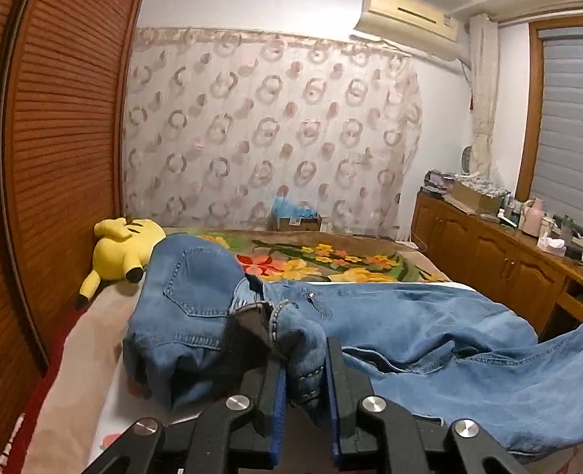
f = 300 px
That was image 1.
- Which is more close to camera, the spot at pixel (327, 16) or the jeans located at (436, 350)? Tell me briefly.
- That's the jeans located at (436, 350).
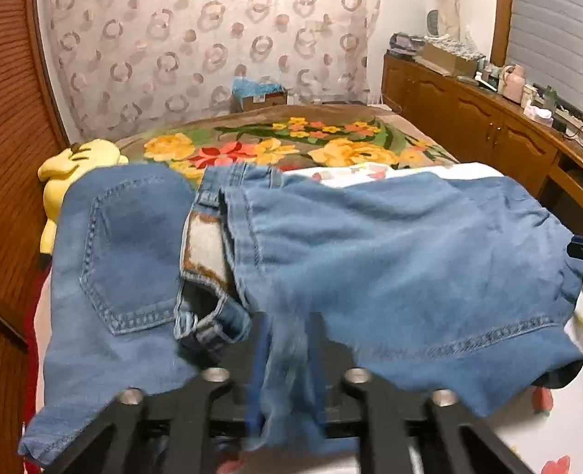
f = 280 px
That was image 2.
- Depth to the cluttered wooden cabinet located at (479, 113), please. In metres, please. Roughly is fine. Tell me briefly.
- It's about 1.2 m away.
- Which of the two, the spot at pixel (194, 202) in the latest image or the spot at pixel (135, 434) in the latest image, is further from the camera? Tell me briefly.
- The farther one is the spot at pixel (194, 202) in the latest image.
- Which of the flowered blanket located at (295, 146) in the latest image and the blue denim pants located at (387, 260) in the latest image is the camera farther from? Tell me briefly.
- the flowered blanket
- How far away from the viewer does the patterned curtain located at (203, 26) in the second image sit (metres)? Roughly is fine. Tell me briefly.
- Approximately 1.4 m.
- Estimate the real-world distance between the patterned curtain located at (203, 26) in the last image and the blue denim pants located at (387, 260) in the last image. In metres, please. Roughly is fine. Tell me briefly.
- Approximately 1.9 m.
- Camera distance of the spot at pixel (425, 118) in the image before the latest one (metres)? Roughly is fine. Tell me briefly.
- The depth is 2.1 m.
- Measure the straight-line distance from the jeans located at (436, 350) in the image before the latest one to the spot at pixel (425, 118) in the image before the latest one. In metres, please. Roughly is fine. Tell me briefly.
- Best guess: 2.3 m.
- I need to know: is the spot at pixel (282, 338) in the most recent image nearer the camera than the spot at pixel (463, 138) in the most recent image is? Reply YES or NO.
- YES
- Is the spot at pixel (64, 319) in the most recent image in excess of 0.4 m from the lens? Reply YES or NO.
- NO
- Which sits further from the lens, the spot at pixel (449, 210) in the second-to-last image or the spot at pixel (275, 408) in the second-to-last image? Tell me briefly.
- That's the spot at pixel (449, 210) in the second-to-last image.
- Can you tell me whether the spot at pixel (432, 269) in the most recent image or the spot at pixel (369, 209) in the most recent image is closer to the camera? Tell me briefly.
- The spot at pixel (432, 269) in the most recent image is closer.
